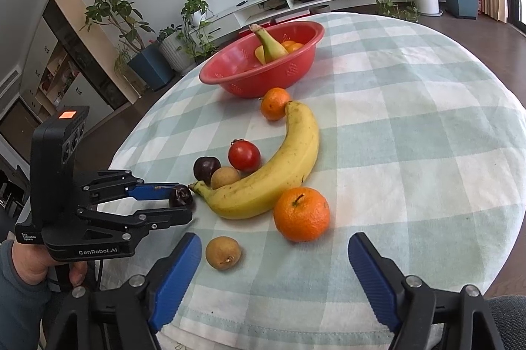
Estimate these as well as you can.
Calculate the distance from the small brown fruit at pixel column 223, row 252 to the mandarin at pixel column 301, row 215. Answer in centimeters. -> About 6.3 centimeters, straight-line.
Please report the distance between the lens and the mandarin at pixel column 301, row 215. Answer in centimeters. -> Looks like 14.1 centimeters.
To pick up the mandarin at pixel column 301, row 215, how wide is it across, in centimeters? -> 3.8 centimeters wide.
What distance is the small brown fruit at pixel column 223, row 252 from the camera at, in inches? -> 6.1 inches.
